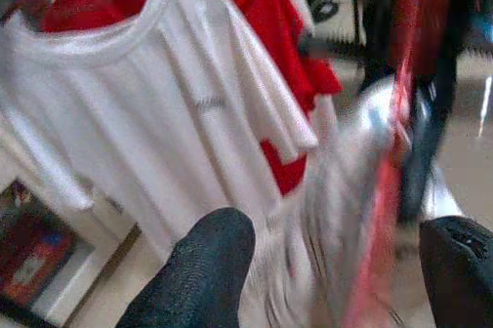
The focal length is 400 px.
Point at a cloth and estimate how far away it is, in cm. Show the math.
Pixel: (157, 103)
Endpoints: (46, 173), (260, 44)
Apparent span = √((260 - 46)² + (173 - 44)²) = 250 px
True span ≈ 37.2 cm
Depth = focal length · true span / apparent span = 400 · 37.2 / 250 = 59.5 cm
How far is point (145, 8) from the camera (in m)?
0.512
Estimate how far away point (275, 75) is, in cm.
61.7
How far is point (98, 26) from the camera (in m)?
0.525
